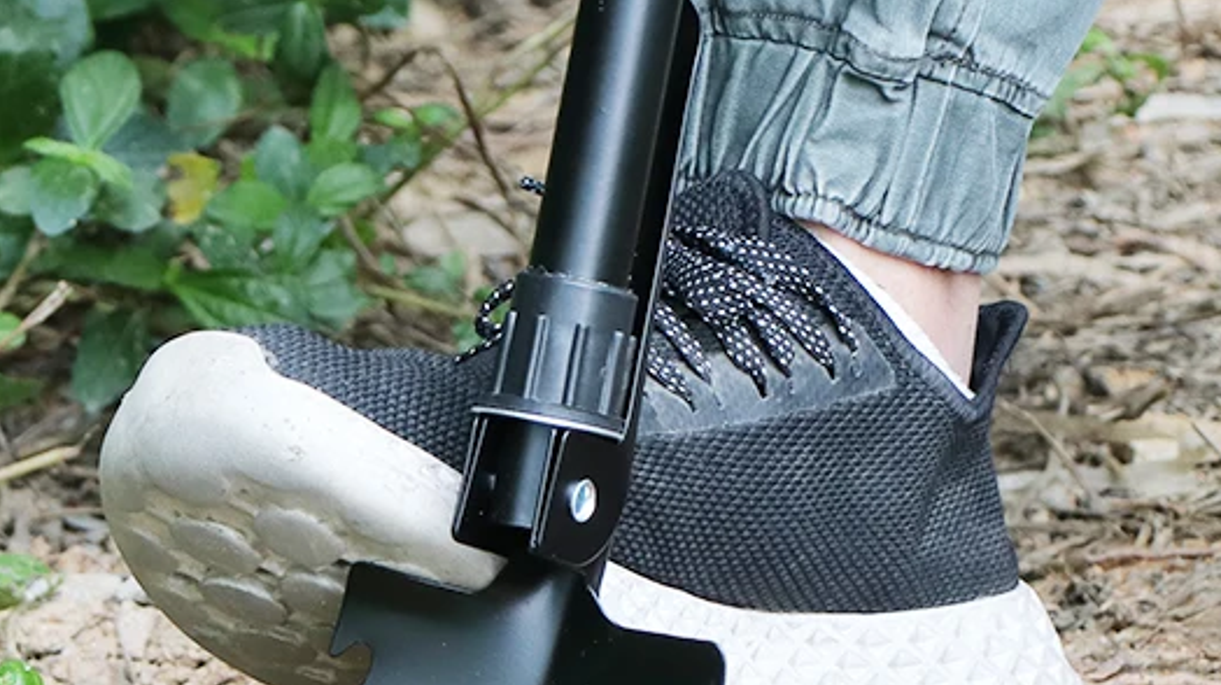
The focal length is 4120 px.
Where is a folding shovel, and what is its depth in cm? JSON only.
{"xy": [518, 681], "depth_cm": 89.5}
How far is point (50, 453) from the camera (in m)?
1.14
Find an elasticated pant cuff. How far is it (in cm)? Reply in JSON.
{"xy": [863, 143], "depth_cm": 98.8}
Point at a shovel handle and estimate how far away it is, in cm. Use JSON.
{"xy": [623, 54], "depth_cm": 90.3}
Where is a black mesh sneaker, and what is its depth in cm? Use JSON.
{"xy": [704, 546], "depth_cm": 96.1}
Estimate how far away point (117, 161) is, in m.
1.17
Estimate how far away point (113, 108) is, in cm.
117.4
